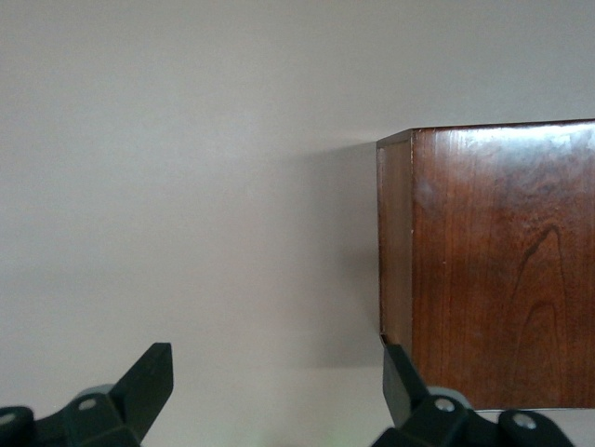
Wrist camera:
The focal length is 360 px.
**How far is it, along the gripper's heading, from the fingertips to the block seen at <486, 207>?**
Around 24.1 centimeters

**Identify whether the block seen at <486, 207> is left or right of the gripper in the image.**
Right

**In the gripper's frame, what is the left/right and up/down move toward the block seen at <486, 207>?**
Right 21.7 centimeters, then up 6.4 centimeters

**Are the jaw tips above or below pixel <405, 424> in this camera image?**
Above

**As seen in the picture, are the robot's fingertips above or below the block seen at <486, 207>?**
Below

